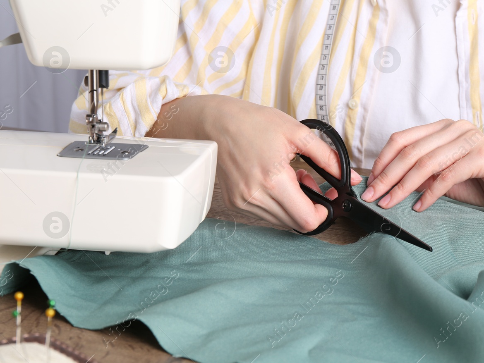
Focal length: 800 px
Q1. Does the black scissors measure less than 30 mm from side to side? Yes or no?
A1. no

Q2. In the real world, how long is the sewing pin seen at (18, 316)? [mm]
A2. about 41 mm

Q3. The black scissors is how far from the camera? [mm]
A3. about 776 mm

